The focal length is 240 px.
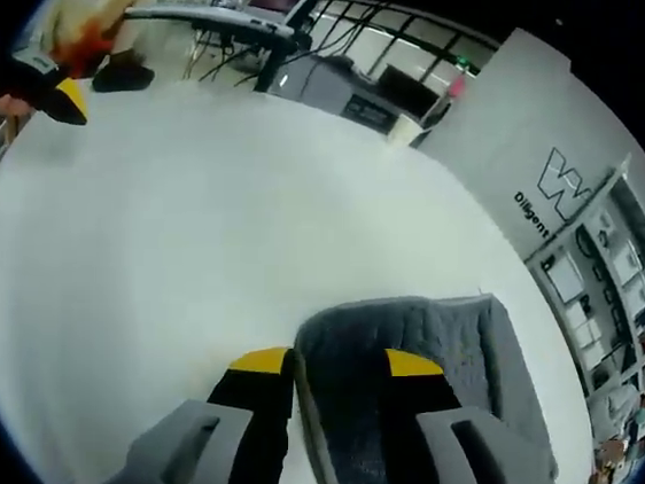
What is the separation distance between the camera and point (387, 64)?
2.747 meters

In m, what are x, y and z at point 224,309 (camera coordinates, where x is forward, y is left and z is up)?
(0.124, 0.055, -0.037)

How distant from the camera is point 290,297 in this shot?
0.498ft

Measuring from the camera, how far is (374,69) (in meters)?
3.203

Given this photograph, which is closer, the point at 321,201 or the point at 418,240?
the point at 321,201

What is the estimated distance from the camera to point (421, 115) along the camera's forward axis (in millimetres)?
2203

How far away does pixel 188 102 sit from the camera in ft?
0.811

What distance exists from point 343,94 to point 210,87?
171.4cm

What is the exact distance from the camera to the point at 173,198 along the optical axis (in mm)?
151

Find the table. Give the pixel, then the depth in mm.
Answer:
[201, 254], 138 mm

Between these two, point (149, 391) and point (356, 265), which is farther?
point (356, 265)

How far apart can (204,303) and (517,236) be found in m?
2.612

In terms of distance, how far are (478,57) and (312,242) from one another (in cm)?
364.6

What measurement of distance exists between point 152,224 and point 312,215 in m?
0.136

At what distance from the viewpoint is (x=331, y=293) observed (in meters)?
0.170

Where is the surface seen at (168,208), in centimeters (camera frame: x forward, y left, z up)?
(14.4, 10.8, 2.3)

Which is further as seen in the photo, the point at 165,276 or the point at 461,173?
the point at 461,173

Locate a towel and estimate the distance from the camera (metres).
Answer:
(430, 343), 0.142 metres

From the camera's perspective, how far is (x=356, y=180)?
312 mm
